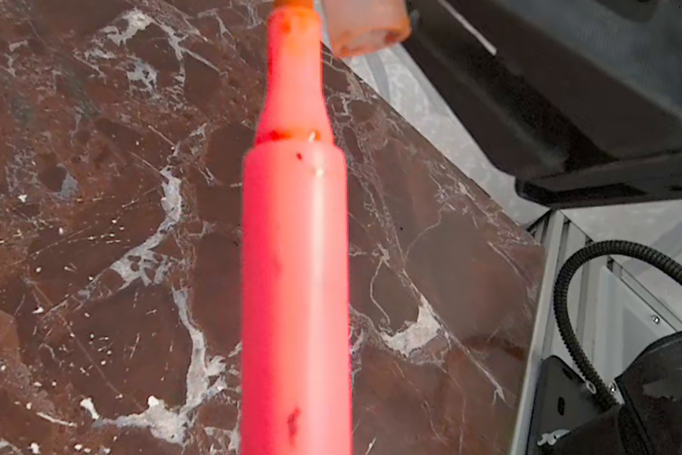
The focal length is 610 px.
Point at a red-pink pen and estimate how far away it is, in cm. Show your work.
Pixel: (295, 366)
Endpoints: (241, 366), (349, 366)
Size in pixels = 349 - 241 = 108 px
Physical size ~ 1.3 cm
Depth = focal length * physical size / size in pixels = 610 * 1.3 / 108 = 7.3 cm
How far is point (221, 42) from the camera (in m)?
0.489
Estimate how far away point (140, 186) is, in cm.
35.7
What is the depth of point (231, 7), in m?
0.530
